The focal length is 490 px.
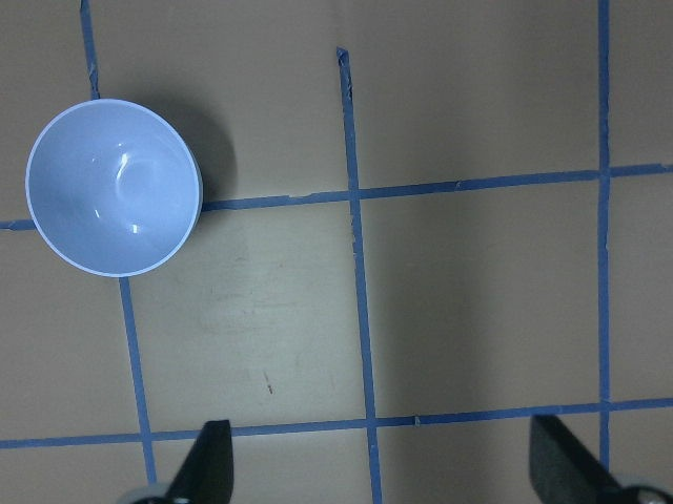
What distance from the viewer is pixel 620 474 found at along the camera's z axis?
50.0 cm

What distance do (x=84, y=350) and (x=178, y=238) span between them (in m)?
0.165

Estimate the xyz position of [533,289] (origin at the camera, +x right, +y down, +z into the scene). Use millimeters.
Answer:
(189, 37, 477)

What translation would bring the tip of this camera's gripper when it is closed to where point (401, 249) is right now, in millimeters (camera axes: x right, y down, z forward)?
(47, -60, 315)

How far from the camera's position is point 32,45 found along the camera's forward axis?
0.459 meters

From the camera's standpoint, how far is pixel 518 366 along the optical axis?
0.489 m

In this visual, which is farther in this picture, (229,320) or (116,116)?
(229,320)

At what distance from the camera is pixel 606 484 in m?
0.110

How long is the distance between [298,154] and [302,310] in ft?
0.503

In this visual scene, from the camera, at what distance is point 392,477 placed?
0.509 m

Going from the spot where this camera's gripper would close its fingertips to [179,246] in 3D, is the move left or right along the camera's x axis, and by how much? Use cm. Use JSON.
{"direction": "left", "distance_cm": 15.2}

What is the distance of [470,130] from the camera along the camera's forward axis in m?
0.458

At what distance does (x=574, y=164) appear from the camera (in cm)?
45.9

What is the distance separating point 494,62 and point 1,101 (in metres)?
0.472

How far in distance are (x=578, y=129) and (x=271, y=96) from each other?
0.290 m

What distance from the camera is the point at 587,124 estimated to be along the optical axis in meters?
0.454

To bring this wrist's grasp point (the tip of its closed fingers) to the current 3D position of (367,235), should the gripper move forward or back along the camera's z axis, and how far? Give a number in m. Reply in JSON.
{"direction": "forward", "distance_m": 0.314}

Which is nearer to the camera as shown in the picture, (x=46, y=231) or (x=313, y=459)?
(x=46, y=231)

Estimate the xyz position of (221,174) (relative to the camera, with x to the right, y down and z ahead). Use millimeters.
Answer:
(-116, -74, 472)

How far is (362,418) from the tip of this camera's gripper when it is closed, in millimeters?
360

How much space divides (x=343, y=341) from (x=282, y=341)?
2.43 inches

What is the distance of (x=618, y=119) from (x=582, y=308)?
0.182 meters

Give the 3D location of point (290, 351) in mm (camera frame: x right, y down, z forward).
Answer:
(-51, 102, 494)

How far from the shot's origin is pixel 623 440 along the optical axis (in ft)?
1.621

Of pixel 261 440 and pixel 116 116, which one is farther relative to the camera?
pixel 261 440
